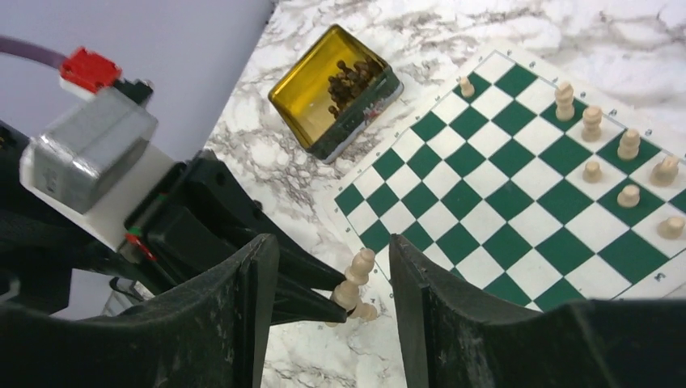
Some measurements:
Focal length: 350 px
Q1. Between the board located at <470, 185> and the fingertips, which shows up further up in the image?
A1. The board located at <470, 185> is further up in the image.

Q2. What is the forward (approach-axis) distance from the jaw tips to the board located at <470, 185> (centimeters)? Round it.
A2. The board located at <470, 185>: 19 cm.

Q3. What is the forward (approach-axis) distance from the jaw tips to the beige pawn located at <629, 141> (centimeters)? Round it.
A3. The beige pawn located at <629, 141>: 16 cm.

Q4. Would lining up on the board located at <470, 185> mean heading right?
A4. yes

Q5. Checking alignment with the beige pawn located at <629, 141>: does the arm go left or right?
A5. right

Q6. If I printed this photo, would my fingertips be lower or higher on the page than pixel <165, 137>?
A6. The fingertips are lower in the photo.

